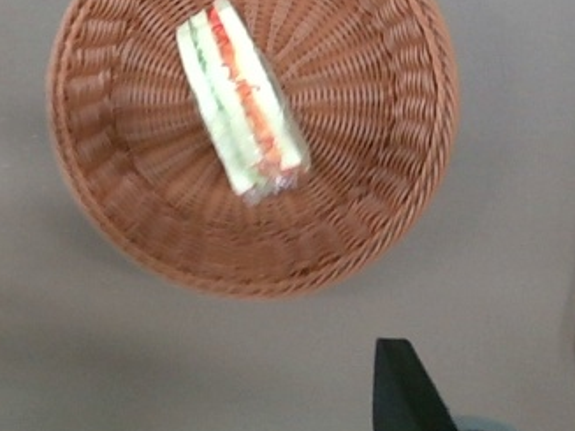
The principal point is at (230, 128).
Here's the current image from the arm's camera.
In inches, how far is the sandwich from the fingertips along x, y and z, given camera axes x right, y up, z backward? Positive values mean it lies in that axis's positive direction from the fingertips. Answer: (0.7, 2.8, -11.0)
